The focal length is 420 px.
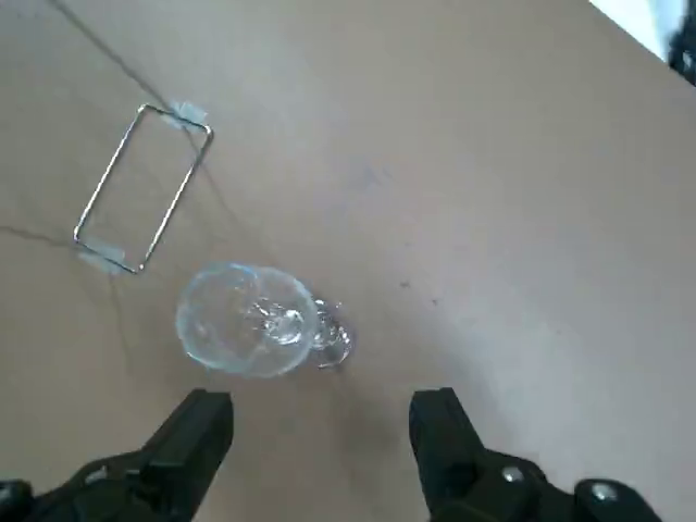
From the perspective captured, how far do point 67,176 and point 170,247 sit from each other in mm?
198

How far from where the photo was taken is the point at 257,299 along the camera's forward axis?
45.2cm

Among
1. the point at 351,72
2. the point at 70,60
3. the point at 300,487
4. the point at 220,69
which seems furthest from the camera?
the point at 70,60

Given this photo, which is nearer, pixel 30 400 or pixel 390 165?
pixel 390 165

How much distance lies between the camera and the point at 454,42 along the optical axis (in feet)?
1.53

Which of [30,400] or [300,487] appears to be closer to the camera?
[300,487]

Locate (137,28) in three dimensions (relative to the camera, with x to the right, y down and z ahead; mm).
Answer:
(-297, -330, 580)

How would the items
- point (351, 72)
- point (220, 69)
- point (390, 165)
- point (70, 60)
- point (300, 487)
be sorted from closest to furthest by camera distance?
1. point (300, 487)
2. point (390, 165)
3. point (351, 72)
4. point (220, 69)
5. point (70, 60)

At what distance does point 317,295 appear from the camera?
44.3 cm

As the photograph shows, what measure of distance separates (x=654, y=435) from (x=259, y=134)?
495mm

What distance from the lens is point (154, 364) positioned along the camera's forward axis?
46.9cm

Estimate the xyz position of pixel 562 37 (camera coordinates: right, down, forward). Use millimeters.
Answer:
(223, -241, 440)

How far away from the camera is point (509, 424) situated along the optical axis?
0.38m

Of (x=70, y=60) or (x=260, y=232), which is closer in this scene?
(x=260, y=232)

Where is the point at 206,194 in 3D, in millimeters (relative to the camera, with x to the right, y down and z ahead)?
(-173, -85, 499)

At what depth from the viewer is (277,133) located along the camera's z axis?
495 mm

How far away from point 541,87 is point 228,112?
358mm

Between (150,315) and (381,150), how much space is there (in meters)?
0.32

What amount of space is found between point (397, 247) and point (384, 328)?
0.277 feet

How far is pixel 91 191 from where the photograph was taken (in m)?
0.54

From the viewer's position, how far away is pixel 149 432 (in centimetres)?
45.5

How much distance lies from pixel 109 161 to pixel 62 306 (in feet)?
0.63

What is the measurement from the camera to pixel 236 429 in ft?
1.42
